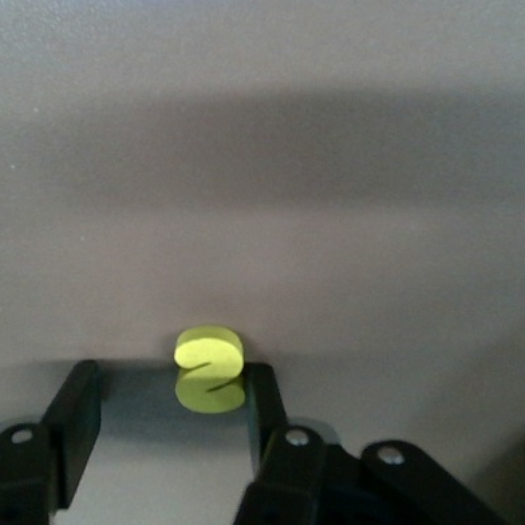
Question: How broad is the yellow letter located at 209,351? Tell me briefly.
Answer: Roughly 1.7 cm.

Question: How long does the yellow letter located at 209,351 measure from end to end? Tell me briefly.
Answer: Maybe 2.6 cm.

